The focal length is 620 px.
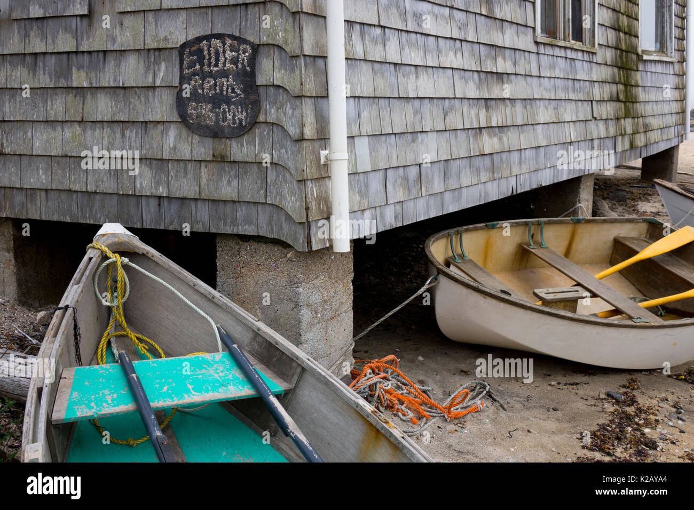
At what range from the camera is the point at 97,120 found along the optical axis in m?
4.21

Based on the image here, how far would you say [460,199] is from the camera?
5141mm

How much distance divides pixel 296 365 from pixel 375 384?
1.40 meters

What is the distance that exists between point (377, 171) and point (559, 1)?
379 cm

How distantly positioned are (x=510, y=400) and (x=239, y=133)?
2.62 meters

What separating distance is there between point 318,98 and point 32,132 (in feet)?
7.30

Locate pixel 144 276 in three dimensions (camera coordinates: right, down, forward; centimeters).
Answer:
(-120, 13, 371)

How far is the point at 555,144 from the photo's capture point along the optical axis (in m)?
6.56

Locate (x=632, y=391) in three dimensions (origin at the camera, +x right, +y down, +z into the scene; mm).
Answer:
(2127, 1017, 4641)

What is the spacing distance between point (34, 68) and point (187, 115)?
132cm

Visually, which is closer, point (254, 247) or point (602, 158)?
point (254, 247)

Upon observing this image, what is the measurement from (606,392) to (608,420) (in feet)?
1.56

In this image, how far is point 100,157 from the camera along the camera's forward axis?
14.0 feet

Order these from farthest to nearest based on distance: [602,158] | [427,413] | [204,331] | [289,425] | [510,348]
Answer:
1. [602,158]
2. [510,348]
3. [427,413]
4. [204,331]
5. [289,425]

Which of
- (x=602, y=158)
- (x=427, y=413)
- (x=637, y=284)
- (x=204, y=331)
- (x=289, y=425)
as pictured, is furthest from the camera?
(x=602, y=158)

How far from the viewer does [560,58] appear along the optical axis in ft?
21.4

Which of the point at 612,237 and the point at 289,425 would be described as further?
the point at 612,237

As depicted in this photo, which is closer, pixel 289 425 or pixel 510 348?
pixel 289 425

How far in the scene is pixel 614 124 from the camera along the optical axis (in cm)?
801

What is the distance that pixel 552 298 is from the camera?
15.6 ft

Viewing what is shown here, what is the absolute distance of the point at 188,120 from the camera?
389cm

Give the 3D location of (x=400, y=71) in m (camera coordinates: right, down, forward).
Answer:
(0.37, -1.26, 4.29)

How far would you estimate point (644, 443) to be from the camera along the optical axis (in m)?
3.87
